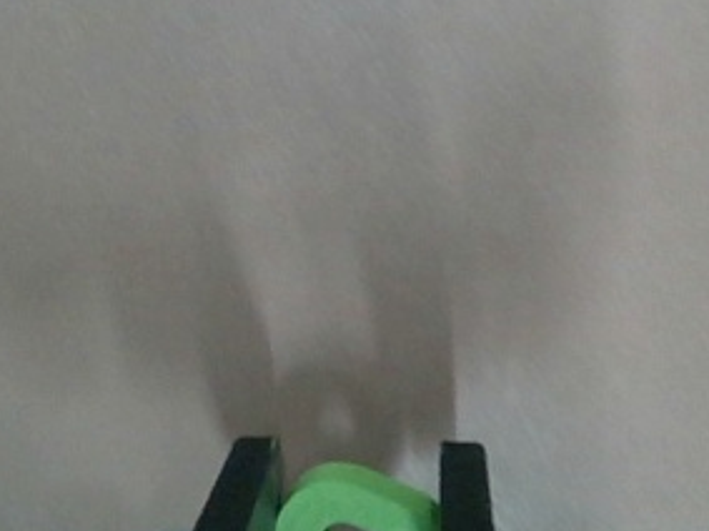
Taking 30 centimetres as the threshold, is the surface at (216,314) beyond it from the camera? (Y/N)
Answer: N.
